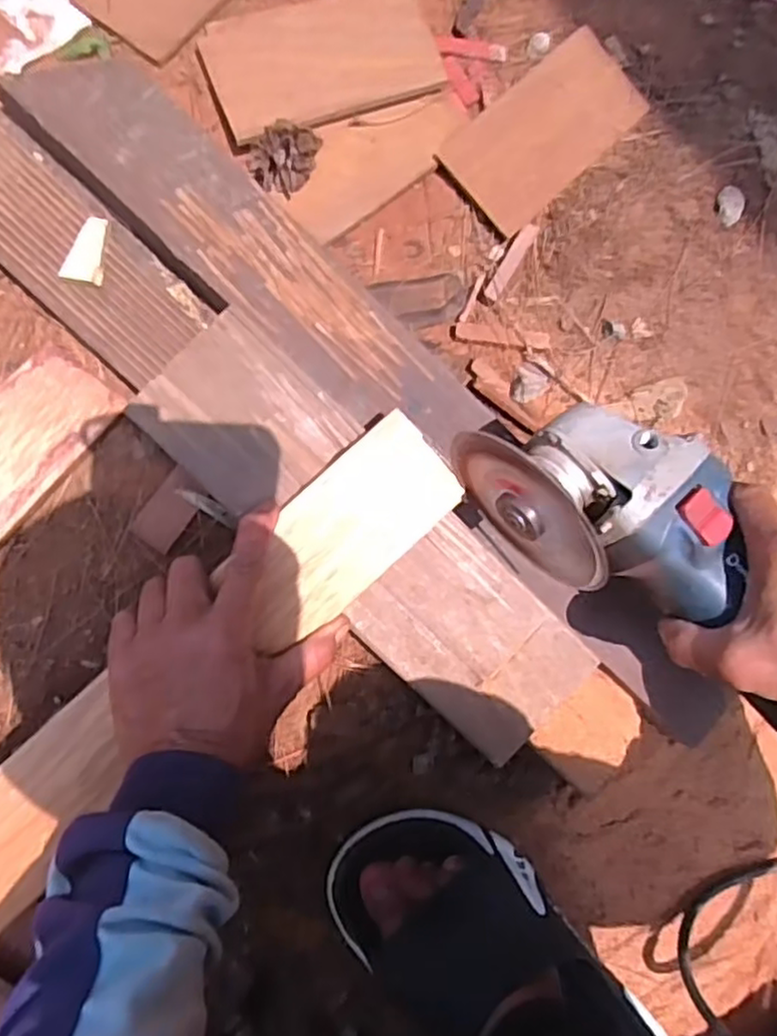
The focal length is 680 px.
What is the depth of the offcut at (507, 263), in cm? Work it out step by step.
Edge pixels: (534, 224), (485, 301)
Physical size ≈ 6.5 cm
Size in pixels = √((534 − 485)² + (301 − 224)²) = 91 px
Depth = focal length × physical size ÷ size in pixels = 680 × 6.5 ÷ 91 = 48.6 cm
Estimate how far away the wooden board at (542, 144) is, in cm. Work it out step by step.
Edge pixels: (467, 197), (620, 68)
Physical size ≈ 14.6 cm
Size in pixels = √((620 − 467)² + (197 − 68)²) = 200 px
Depth = focal length × physical size ÷ size in pixels = 680 × 14.6 ÷ 200 = 49.6 cm
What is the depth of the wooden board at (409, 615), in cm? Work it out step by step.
Edge pixels: (177, 354), (552, 714)
Physical size ≈ 30.7 cm
Size in pixels = √((552 − 177)² + (714 − 354)²) = 520 px
Depth = focal length × physical size ÷ size in pixels = 680 × 30.7 ÷ 520 = 40.1 cm
